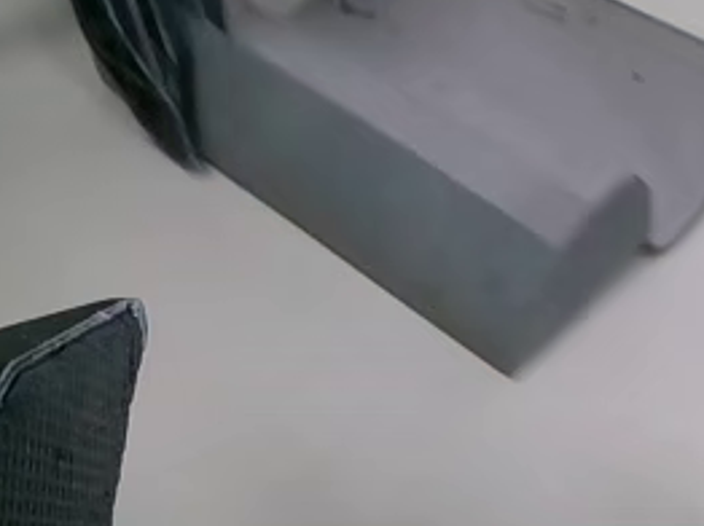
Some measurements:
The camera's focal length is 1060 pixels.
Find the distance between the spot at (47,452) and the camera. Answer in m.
0.079
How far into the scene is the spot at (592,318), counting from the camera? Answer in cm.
26.1
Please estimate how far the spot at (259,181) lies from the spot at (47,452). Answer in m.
0.203
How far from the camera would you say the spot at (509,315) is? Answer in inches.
9.6
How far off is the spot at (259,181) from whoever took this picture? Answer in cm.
28.0
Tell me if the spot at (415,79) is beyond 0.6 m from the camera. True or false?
false
